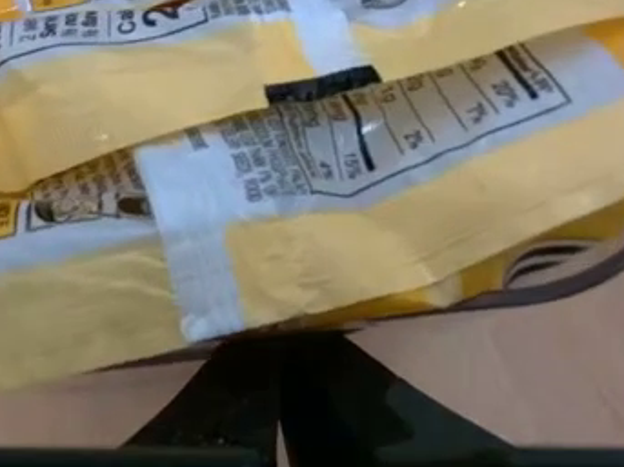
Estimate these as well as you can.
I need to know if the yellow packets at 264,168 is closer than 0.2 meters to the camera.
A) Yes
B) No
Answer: A
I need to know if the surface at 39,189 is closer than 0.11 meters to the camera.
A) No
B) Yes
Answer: B
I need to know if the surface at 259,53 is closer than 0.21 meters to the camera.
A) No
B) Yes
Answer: B
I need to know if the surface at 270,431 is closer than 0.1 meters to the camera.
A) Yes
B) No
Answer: A
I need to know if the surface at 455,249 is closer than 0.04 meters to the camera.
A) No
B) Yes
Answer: A
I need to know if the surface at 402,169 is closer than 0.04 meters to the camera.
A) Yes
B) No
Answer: B
